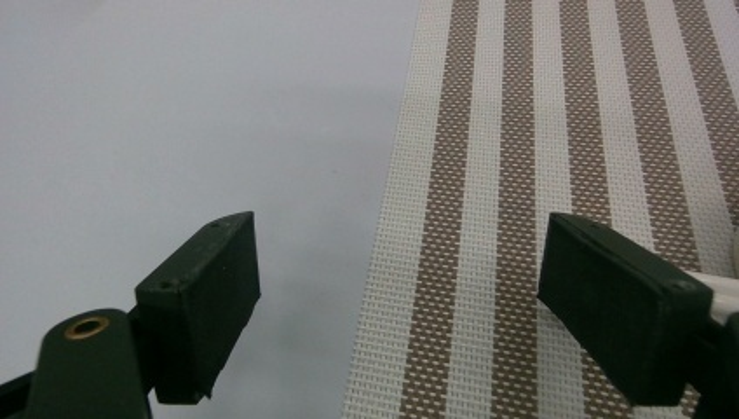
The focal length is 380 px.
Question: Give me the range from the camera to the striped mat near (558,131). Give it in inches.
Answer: 5.2 inches

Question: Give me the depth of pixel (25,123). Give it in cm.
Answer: 15.7 centimeters

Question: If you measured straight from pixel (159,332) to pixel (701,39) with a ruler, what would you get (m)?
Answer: 0.205 meters

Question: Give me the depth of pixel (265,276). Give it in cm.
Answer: 11.7 centimeters

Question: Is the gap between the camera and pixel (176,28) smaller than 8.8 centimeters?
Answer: nope

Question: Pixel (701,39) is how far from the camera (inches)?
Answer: 5.8 inches

